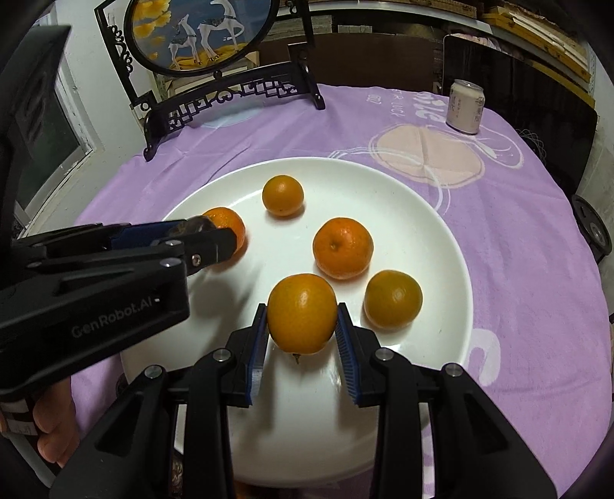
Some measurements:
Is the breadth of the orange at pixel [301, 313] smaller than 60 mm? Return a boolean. True
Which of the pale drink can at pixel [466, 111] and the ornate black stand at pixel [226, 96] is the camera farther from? ornate black stand
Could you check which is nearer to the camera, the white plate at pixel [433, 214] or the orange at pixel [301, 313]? orange
